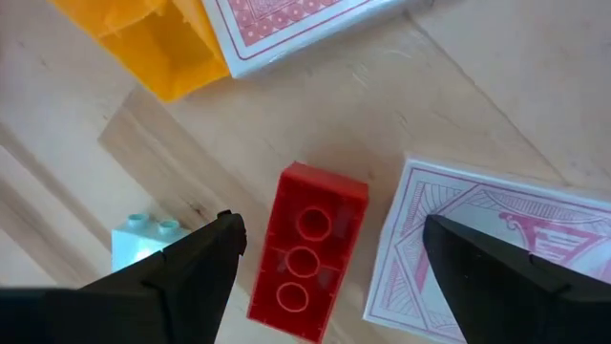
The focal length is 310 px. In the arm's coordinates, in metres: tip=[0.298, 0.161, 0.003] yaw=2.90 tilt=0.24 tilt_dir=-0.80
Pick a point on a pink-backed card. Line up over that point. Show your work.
Pink-backed card: at (530, 225)
Spot straight below the gripper: (335, 225)
Gap right in the picture ≈ 0.069 m
Gap up in the picture ≈ -0.001 m
Picture right, in the arm's axes = (cos(yaw), sin(yaw)) = (cos(2.90), sin(2.90)) = (-0.971, 0.239)
Picture up, in the arm's axes = (-sin(yaw), cos(yaw)) = (-0.239, -0.971)
Move = gap right * picture right + gap up * picture up = 0.069 * (-0.971, 0.239) + (-0.001) * (-0.239, -0.971) = (-0.067, 0.017) m
Goal = tip + move = (0.298, 0.161) + (-0.067, 0.017) = (0.231, 0.178) m
Distance to move = sqrt((-0.067)^2 + 0.017^2) = 0.069 m
Lined up before moving (within 0.02 m)? 0.069 >= 0.02, so no
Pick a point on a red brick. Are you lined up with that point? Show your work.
Red brick: at (307, 253)
Spot straight below the gripper: (335, 225)
Gap right in the picture ≈ -0.010 m
Gap up in the picture ≈ -0.012 m
Picture right, in the arm's axes = (cos(yaw), sin(yaw)) = (cos(2.90), sin(2.90)) = (-0.971, 0.239)
Picture up, in the arm's axes = (-sin(yaw), cos(yaw)) = (-0.239, -0.971)
Move = gap right * picture right + gap up * picture up = -0.010 * (-0.971, 0.239) + (-0.012) * (-0.239, -0.971) = (0.013, 0.009) m
Goal = tip + move = (0.298, 0.161) + (0.013, 0.009) = (0.311, 0.170) m
Distance to move = sqrt(0.013^2 + 0.009^2) = 0.016 m
Lined up (within 0.02 m)? 0.016 < 0.02, so yes
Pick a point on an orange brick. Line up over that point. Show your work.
Orange brick: at (163, 38)
Spot straight below the gripper: (335, 225)
Gap right in the picture ≈ -0.068 m
Gap up in the picture ≈ 0.066 m
Picture right, in the arm's axes = (cos(yaw), sin(yaw)) = (cos(2.90), sin(2.90)) = (-0.971, 0.239)
Picture up, in the arm's axes = (-sin(yaw), cos(yaw)) = (-0.239, -0.971)
Move = gap right * picture right + gap up * picture up = -0.068 * (-0.971, 0.239) + 0.066 * (-0.239, -0.971) = (0.050, -0.080) m
Goal = tip + move = (0.298, 0.161) + (0.050, -0.080) = (0.348, 0.081) m
Distance to move = sqrt(0.050^2 + (-0.080)^2) = 0.094 m
Lined up before moving (within 0.02 m)? 0.094 >= 0.02, so no
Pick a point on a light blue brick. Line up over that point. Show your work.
Light blue brick: at (143, 243)
Spot straight below the gripper: (335, 225)
Gap right in the picture ≈ -0.084 m
Gap up in the picture ≈ -0.018 m
Picture right, in the arm's axes = (cos(yaw), sin(yaw)) = (cos(2.90), sin(2.90)) = (-0.971, 0.239)
Picture up, in the arm's axes = (-sin(yaw), cos(yaw)) = (-0.239, -0.971)
Move = gap right * picture right + gap up * picture up = -0.084 * (-0.971, 0.239) + (-0.018) * (-0.239, -0.971) = (0.086, -0.003) m
Goal = tip + move = (0.298, 0.161) + (0.086, -0.003) = (0.384, 0.158) m
Distance to move = sqrt(0.086^2 + (-0.003)^2) = 0.086 m
Lined up before moving (within 0.02 m)? 0.086 >= 0.02, so no
